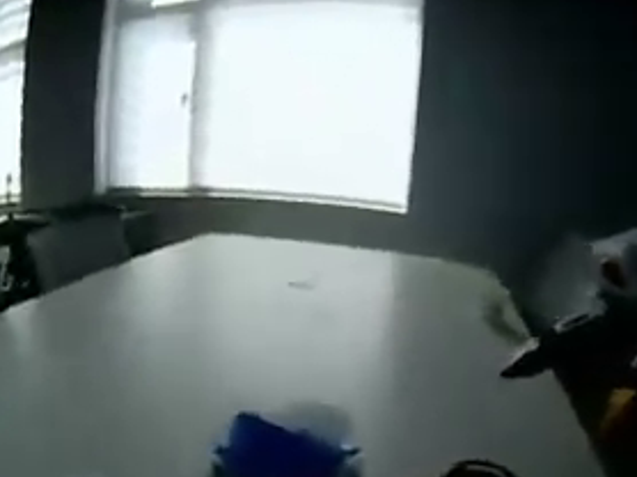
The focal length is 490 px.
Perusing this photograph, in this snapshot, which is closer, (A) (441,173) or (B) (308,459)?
(B) (308,459)

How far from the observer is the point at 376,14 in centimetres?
212.8

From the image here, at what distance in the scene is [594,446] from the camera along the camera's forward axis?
1.761 ft

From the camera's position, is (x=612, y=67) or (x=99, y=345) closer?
(x=99, y=345)

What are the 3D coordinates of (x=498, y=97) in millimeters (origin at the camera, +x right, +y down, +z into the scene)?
(764, -662, 1987)

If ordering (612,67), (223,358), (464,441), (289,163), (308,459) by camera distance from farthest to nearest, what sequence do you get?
(289,163) → (612,67) → (223,358) → (464,441) → (308,459)

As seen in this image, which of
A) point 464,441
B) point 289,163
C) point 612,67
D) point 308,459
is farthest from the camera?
point 289,163

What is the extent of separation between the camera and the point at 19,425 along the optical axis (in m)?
0.509

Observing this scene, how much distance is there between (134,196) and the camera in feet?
8.545

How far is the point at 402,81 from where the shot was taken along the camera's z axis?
216.3 cm

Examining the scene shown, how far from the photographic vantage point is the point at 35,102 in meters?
2.602

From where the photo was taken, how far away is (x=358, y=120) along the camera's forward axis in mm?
2263

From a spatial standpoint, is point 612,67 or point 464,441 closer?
point 464,441

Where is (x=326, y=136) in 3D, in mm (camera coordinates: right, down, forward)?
(37, -499, 2322)

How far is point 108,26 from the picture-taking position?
8.035ft

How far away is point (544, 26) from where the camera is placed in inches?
73.28

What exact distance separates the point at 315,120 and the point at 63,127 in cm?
149.9

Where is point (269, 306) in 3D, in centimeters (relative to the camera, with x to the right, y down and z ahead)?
(-10.2, 13.8, 99.2)

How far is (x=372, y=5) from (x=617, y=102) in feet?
3.812

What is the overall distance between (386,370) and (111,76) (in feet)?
8.261

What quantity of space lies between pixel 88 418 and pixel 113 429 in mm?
51

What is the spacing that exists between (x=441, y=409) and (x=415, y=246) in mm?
1624

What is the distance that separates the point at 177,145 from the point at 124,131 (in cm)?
36.4
